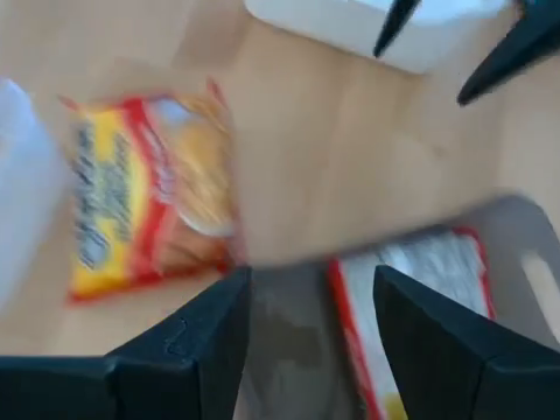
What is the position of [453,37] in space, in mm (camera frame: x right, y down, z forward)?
(127, -127, 278)

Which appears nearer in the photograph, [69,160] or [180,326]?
[180,326]

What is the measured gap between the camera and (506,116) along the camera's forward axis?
12.89 inches

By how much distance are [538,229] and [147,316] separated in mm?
306

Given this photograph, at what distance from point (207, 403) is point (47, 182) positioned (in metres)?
0.250

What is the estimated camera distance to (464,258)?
25.3 centimetres

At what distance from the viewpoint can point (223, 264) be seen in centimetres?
24.3

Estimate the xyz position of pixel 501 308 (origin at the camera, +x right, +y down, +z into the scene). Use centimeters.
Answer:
(16.6, 7.4, 28.2)

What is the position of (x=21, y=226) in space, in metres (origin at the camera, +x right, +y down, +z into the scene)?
(-0.173, 0.011, 0.248)

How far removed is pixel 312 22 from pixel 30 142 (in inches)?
9.19

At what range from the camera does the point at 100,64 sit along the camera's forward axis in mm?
293

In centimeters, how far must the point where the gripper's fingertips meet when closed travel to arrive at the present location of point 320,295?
16.5

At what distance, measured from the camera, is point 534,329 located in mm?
282

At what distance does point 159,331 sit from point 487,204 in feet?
0.997

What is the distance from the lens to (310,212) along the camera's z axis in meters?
0.284

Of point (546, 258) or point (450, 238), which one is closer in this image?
point (450, 238)

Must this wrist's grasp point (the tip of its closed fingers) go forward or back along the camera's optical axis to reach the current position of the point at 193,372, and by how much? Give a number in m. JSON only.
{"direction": "back", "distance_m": 0.053}

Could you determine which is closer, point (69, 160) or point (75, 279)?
point (75, 279)

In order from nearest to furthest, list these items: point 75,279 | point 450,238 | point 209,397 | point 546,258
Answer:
point 209,397 → point 75,279 → point 450,238 → point 546,258

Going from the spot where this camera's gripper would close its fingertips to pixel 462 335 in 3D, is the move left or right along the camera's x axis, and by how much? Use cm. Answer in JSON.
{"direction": "right", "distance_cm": 2.3}

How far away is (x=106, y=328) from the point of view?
0.793 feet

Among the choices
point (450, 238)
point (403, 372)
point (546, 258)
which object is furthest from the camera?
point (546, 258)

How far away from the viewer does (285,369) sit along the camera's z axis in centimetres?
25.1

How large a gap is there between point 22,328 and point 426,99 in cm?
34.4

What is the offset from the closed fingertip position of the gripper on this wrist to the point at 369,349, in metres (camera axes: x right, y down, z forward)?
(0.046, 0.065, 0.121)

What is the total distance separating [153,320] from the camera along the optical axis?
0.248 m

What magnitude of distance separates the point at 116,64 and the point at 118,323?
0.196m
